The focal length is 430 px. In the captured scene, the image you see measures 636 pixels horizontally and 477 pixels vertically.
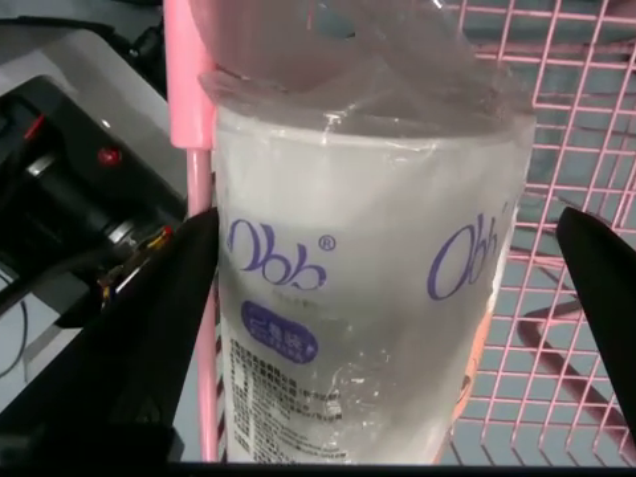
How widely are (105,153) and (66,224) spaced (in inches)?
5.65

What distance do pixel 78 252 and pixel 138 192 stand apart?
0.16 m

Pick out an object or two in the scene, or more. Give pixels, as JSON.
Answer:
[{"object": "pink wire cart", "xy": [622, 158]}, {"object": "plastic-wrapped white tissue roll pack", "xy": [357, 265]}]

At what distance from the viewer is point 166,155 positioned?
633 millimetres

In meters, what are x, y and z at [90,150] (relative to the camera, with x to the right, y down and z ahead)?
(-0.321, -0.125, 0.644)

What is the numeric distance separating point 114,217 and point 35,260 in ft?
0.53

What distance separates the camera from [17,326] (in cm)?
98.4

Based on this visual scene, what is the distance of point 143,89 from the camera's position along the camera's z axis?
58.9 cm

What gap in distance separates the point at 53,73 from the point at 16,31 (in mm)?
64

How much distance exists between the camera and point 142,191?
66.4 centimetres

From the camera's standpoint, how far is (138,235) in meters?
0.74

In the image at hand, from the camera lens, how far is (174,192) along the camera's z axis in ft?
2.15

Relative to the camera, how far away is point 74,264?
2.426 feet

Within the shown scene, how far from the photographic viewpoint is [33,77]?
0.59 m

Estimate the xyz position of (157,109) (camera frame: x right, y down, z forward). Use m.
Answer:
(-0.214, -0.173, 0.600)
